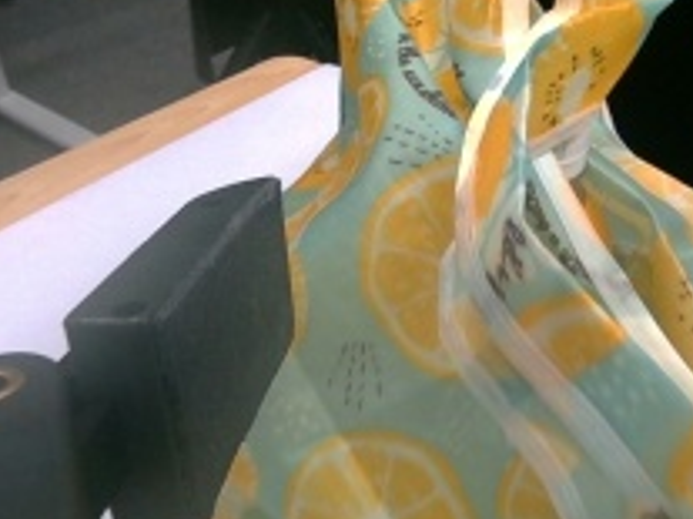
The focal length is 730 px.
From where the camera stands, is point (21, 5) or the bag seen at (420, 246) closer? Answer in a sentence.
In this photo, of point (21, 5) and the bag seen at (420, 246), the one closer to the camera is the bag seen at (420, 246).
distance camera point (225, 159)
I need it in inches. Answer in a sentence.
Point (225, 159) has a depth from the camera of 18.5 inches.
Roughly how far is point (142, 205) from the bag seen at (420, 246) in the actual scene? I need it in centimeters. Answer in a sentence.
distance from point (142, 205) to the bag seen at (420, 246) is roughly 28.5 centimeters
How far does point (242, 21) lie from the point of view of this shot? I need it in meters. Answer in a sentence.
From the viewpoint of this photo, point (242, 21) is 1.535 meters away.
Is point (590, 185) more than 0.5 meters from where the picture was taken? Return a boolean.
False
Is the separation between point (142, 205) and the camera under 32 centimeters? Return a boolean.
False
